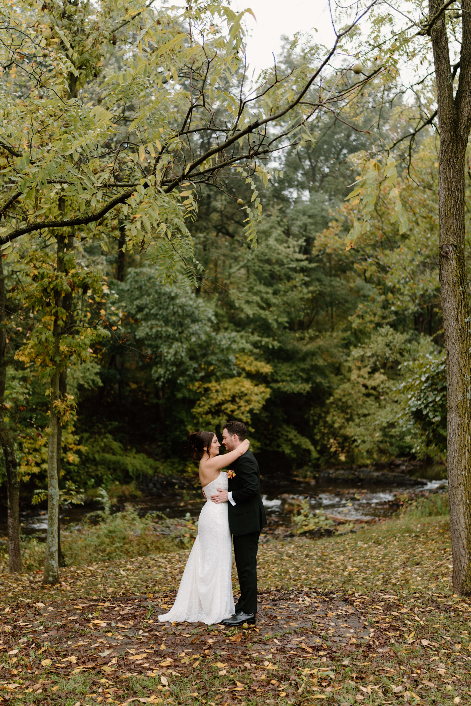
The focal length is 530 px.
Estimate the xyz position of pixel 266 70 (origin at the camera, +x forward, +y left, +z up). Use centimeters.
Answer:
(479, -28, 256)

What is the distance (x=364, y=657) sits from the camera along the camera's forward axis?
4434 mm

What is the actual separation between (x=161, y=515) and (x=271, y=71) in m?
13.0

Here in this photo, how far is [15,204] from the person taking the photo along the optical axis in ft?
17.8

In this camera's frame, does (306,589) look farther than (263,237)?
No

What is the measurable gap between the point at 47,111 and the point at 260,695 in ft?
18.6

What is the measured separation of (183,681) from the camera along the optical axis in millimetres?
3947

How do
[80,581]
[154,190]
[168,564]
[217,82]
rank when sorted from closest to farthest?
[154,190] → [217,82] → [80,581] → [168,564]

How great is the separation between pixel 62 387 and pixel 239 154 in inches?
217

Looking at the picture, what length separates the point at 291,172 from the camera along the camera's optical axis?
25859 millimetres

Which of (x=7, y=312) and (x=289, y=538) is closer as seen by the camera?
(x=7, y=312)

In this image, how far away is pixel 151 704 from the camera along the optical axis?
142 inches

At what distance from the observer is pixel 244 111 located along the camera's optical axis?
423 cm

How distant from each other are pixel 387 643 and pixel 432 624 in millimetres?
723

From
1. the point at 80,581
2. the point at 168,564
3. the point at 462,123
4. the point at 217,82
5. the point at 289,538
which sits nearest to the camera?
the point at 217,82

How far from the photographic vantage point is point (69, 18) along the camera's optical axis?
7.88m

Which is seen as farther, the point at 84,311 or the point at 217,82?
the point at 84,311

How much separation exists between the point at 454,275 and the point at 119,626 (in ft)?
17.2

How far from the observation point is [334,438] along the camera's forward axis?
80.8ft

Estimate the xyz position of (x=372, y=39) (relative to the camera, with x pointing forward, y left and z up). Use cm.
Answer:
(784, -204, 465)

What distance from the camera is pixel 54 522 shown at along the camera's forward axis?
7375 mm

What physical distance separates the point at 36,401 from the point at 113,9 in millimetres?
10594

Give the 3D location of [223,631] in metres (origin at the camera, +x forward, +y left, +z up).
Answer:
(4.92, 0.11, -2.59)
